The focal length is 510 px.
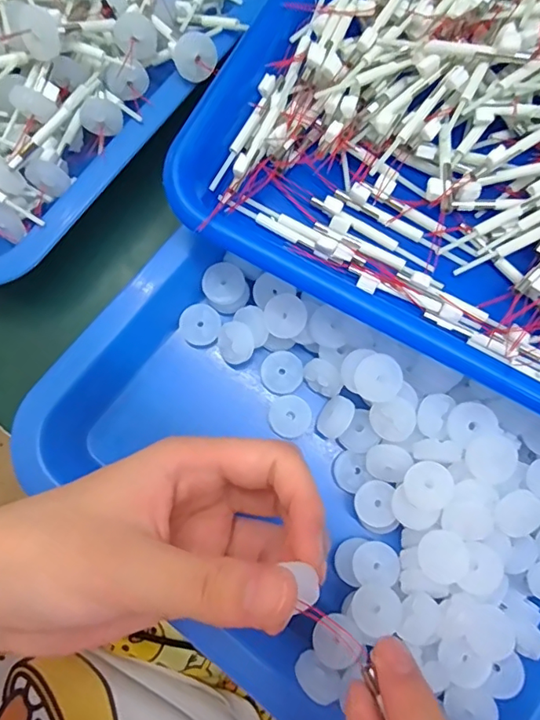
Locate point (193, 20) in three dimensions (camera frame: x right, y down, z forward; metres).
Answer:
(-0.040, -0.178, 0.265)

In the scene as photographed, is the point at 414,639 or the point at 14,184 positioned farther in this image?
the point at 14,184

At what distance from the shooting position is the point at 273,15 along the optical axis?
0.227m

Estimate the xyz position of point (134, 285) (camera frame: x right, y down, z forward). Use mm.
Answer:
(-64, -35, 238)

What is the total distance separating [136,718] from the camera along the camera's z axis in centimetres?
36.3

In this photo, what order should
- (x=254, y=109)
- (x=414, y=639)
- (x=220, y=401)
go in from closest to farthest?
(x=414, y=639), (x=254, y=109), (x=220, y=401)

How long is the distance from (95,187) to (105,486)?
0.496 ft

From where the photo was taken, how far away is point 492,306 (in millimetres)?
226

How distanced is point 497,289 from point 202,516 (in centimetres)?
16.1

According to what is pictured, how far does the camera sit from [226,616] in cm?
13.8

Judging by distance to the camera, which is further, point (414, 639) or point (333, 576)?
point (333, 576)

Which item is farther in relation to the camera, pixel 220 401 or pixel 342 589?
pixel 220 401

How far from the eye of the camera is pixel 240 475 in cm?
18.0

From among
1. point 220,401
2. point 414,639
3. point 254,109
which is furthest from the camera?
point 220,401

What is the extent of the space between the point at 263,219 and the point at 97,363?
0.102 meters

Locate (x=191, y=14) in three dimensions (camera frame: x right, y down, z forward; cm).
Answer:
(-4.1, -18.1, 26.5)

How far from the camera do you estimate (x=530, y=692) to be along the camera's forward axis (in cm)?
20.9

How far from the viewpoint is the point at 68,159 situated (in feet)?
0.903

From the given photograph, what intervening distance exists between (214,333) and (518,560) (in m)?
0.177

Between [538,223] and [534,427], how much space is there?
0.297 ft

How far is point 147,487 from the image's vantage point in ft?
0.577

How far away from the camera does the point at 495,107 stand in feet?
0.722

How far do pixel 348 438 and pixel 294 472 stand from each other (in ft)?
0.266
